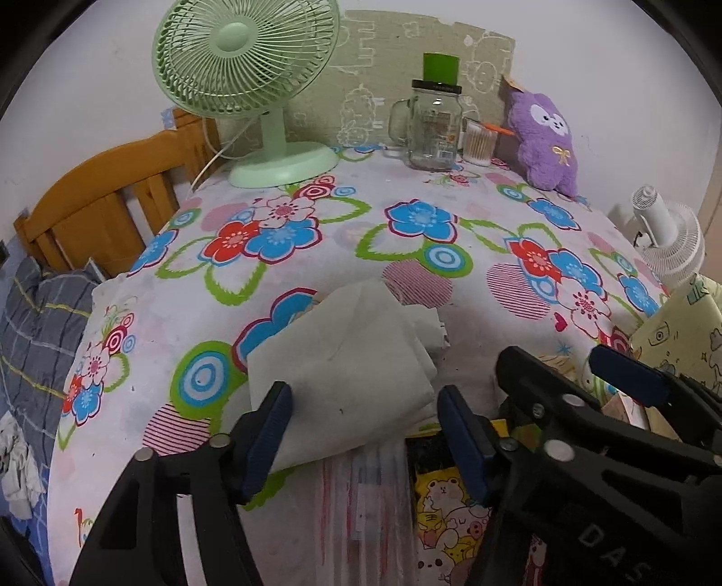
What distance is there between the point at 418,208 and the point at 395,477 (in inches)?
10.04

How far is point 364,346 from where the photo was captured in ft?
0.366

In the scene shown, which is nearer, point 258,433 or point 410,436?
point 258,433

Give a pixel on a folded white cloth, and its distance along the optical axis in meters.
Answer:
(357, 361), 0.109 meters

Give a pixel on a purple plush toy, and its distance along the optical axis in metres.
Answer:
(546,140), 0.321 metres

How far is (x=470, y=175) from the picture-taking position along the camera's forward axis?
364 millimetres

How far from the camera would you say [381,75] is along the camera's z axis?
1.142 ft

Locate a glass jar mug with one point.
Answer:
[433, 126]

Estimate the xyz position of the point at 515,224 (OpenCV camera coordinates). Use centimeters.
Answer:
(17.2, -10.4, 27.2)

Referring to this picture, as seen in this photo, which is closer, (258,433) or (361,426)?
(258,433)

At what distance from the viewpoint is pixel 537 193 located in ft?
1.143

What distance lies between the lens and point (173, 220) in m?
0.284

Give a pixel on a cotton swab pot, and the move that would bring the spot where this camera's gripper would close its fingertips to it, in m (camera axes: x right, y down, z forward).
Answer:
(479,144), offset (0.197, -0.327, 0.251)

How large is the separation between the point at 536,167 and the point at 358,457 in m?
0.483

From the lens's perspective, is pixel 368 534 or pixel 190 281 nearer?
pixel 368 534

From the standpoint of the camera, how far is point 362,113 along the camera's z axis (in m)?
0.404

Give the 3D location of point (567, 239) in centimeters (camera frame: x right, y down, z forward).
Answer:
(24.7, -9.2, 26.2)

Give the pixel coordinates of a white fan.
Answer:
(668, 239)

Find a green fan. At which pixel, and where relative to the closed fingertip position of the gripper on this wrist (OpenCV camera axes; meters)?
[253, 90], offset (-0.117, -0.273, 0.075)

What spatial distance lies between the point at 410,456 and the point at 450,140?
1.277ft

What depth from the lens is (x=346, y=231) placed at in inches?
9.75

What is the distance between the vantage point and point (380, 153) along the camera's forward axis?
41.3cm

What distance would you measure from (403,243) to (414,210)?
64 mm
